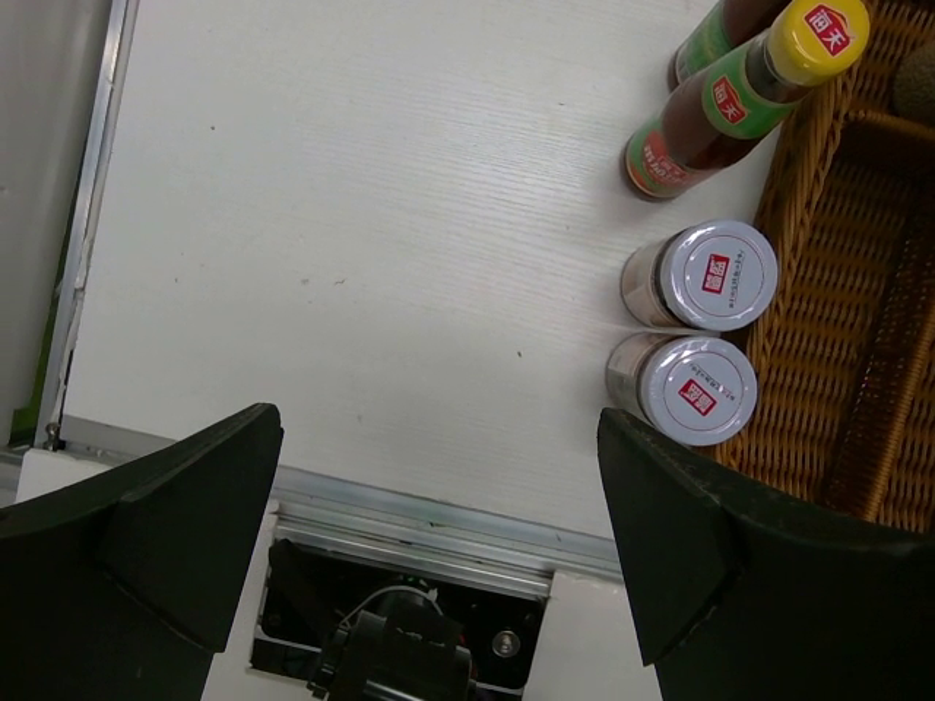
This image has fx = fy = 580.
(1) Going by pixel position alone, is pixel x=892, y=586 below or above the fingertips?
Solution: Below.
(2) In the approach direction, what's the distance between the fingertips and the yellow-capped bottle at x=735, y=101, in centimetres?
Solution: About 16.7 cm.
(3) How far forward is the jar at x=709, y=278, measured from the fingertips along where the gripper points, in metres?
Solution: About 0.148 m.
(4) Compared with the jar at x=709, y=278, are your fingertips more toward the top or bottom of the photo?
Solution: Bottom.
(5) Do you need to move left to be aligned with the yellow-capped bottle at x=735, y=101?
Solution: No.
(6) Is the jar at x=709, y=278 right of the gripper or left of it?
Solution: Right.
